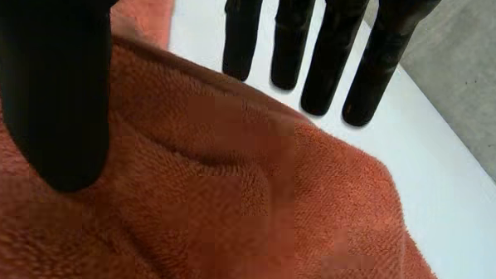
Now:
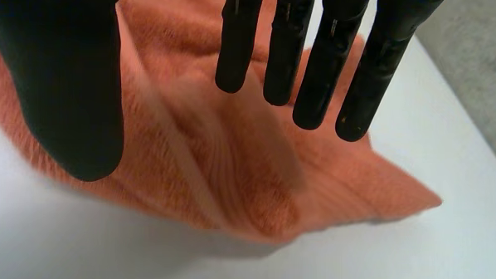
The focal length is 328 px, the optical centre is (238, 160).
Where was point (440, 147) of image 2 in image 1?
[475, 221]
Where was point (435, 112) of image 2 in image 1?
[461, 180]
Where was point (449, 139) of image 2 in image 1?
[483, 212]
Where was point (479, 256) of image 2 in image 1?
out of view
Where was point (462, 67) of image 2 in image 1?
[483, 132]
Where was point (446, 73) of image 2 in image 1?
[465, 137]
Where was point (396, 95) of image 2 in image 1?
[420, 160]
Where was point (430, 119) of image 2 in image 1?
[459, 188]
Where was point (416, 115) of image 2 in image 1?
[443, 183]
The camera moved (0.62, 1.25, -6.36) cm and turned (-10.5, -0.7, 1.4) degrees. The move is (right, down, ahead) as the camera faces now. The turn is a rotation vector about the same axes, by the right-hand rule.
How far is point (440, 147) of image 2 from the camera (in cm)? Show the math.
In image 1: (475, 221)
Lens distortion: small
Without the rotation = (475, 221) rotated by (10.5, 0.7, -1.4) degrees = (478, 155)
Shift in x = 478 - 440 = 38 px
Pixels from centre = 478 - 238 = 240 px
Depth = (focal length · move right - pixels from centre · move ahead) / shift = (328 · 0.62 - 240 · (-6.36)) / 38 = (203.36 - (-1526.4)) / 38 = 1729.76 / 38 = 45.5 cm
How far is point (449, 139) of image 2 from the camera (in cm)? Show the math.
In image 1: (483, 212)
Lens distortion: small
Without the rotation = (483, 212) rotated by (10.5, 0.7, -1.4) degrees = (487, 146)
Shift in x = 487 - 449 = 38 px
Pixels from centre = 487 - 238 = 249 px
Depth = (focal length · move right - pixels from centre · move ahead) / shift = (328 · 0.62 - 249 · (-6.36)) / 38 = (203.36 - (-1583.64)) / 38 = 1787 / 38 = 47.0 cm
